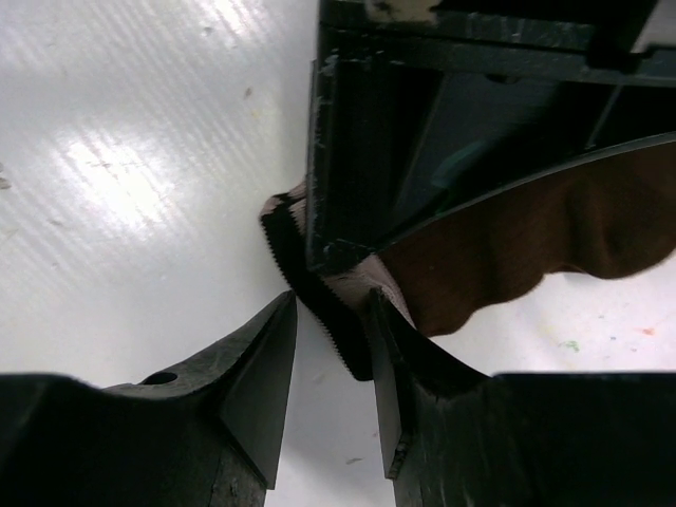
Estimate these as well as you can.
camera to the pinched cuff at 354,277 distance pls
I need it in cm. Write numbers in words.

Fifteen centimetres

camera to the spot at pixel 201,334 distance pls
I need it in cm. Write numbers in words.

Fifteen centimetres

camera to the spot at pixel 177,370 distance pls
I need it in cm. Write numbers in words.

Eight centimetres

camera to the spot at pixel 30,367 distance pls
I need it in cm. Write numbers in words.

Fourteen centimetres

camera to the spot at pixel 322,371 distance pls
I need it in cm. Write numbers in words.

Sixteen centimetres

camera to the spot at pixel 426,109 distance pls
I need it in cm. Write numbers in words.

Nine centimetres

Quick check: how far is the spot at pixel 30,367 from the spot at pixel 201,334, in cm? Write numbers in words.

Six centimetres

